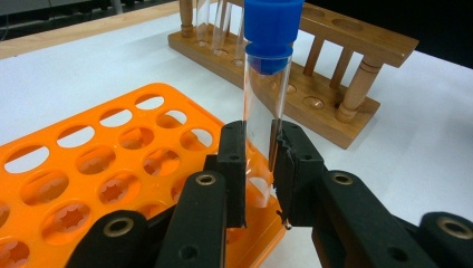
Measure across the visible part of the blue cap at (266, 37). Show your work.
Actual size ≈ 1.3 cm
Endpoints: (245, 37), (296, 37)
Size in the image = 296 − 245 = 51 px
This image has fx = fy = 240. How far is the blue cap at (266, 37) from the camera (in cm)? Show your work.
Depth = focal length × actual size / size in the image = 240 × 1.3 / 51 = 6.1 cm
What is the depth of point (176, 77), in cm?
25.7
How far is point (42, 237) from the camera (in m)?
0.091
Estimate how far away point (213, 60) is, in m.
0.261
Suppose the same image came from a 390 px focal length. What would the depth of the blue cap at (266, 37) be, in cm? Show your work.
Depth = focal length × actual size / size in the image = 390 × 1.3 / 51 = 9.9 cm
